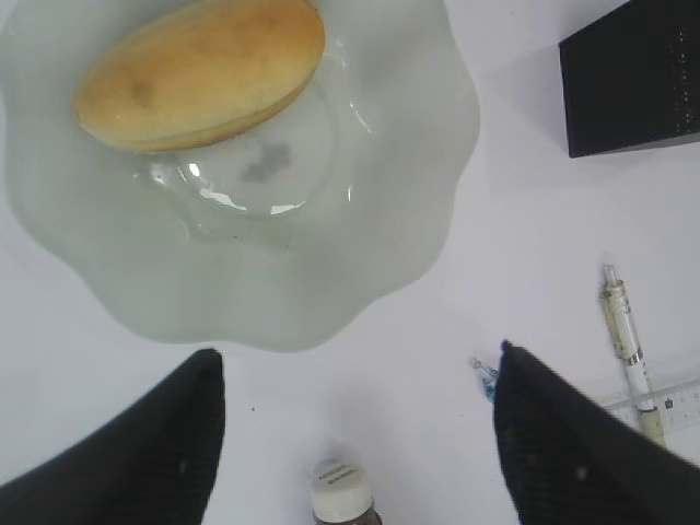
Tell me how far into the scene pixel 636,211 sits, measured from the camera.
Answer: 13.6in
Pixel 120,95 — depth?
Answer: 9.1in
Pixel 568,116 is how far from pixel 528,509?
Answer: 11.0in
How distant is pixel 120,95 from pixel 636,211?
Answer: 12.0in
